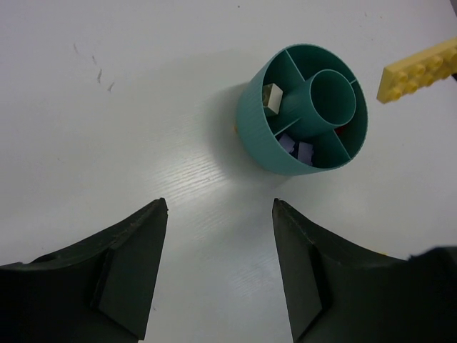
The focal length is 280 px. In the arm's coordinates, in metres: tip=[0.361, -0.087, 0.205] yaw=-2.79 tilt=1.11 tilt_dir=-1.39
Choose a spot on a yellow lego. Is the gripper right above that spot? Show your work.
Yellow lego: at (432, 64)
Going straight down, the gripper lands at: (170, 220)
Offset right in the picture ≈ 0.173 m
Offset up in the picture ≈ 0.115 m
Picture right, in the arm's axes = (cos(yaw), sin(yaw)) = (cos(-2.79), sin(-2.79)) = (-0.939, -0.344)
Picture up, in the arm's axes = (-sin(yaw), cos(yaw)) = (0.344, -0.939)
Move = offset right · picture right + offset up · picture up = 0.173 · (-0.939, -0.344) + 0.115 · (0.344, -0.939) = (-0.123, -0.167) m
New position = tip + move = (0.361, -0.087) + (-0.123, -0.167) = (0.238, -0.254) m
Distance to move = √((-0.123)² + (-0.167)²) = 0.207 m
Lined up (within 0.02 m)? 0.207 ≥ 0.02, so no
